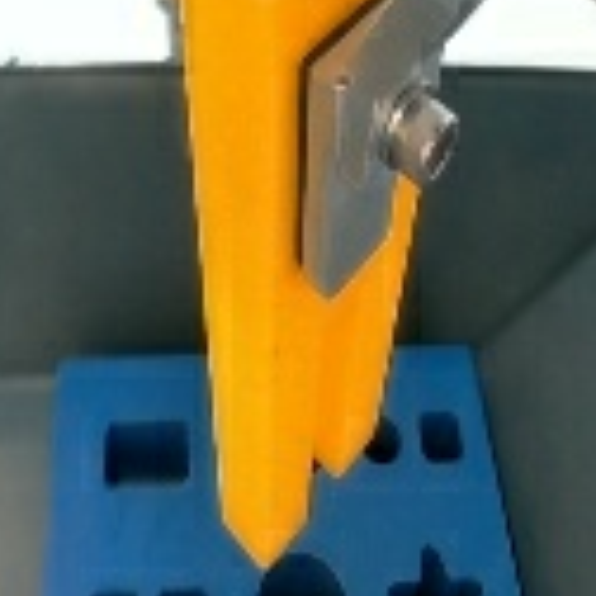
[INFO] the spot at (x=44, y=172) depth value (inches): 15.1
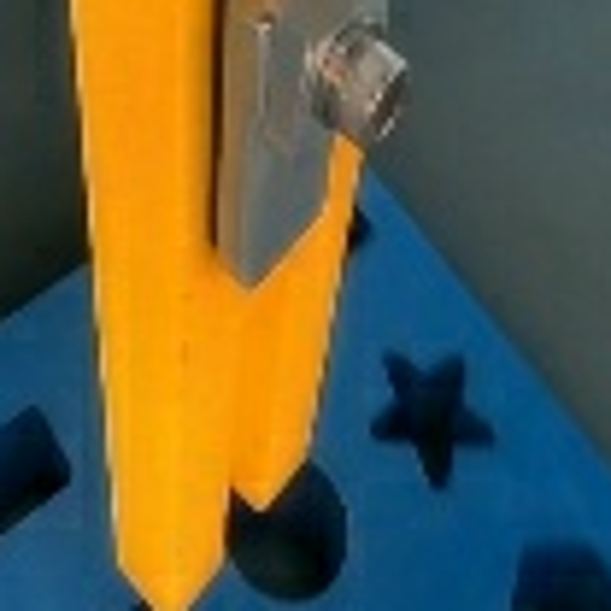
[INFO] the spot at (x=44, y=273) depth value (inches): 15.4
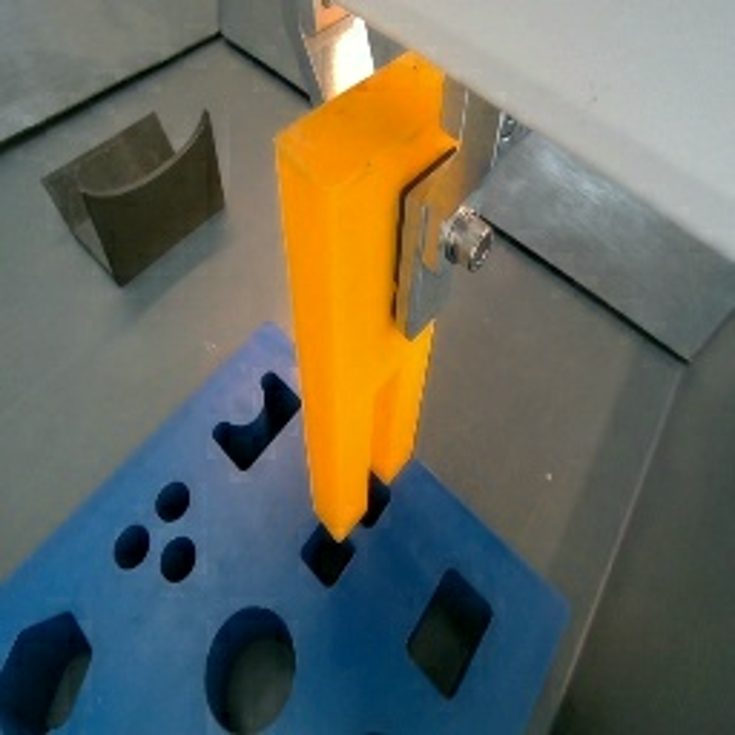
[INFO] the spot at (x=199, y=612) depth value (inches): 8.9
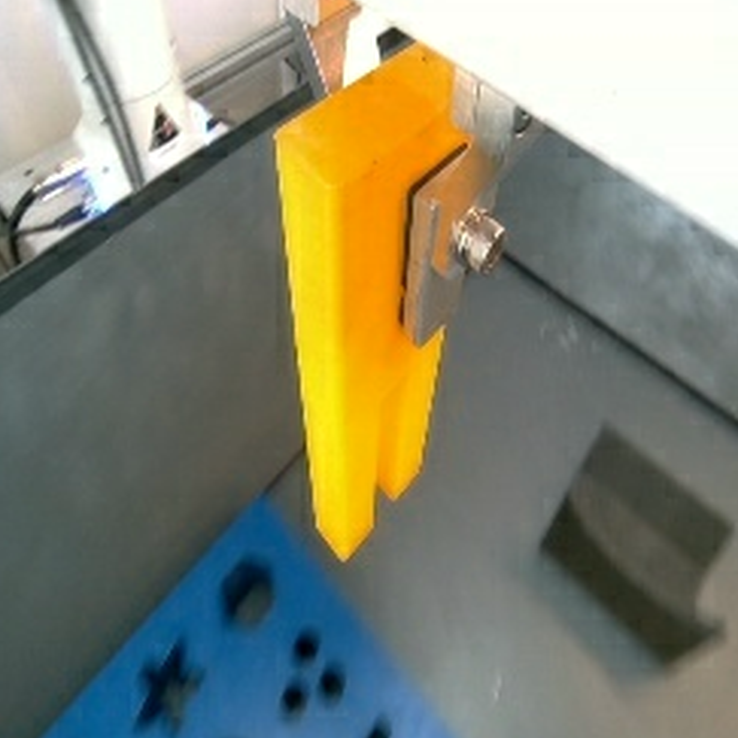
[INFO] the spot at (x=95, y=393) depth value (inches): 14.3
